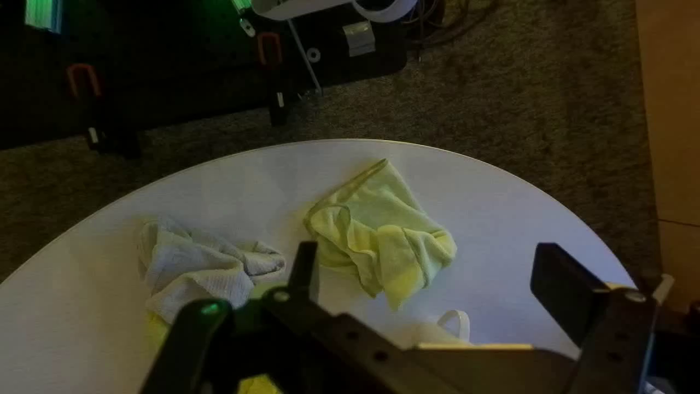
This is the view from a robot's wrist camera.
Tell me how far into the scene pixel [531, 32] sits, measured from the camera.

Depth: 56.8 in.

distance the green cloth at [383, 236] and pixel [299, 202]

Best guess: 5.3 in.

Pixel [371, 226] vs pixel [188, 355]: how much deeper into the scene is the first?

20.6 in farther.

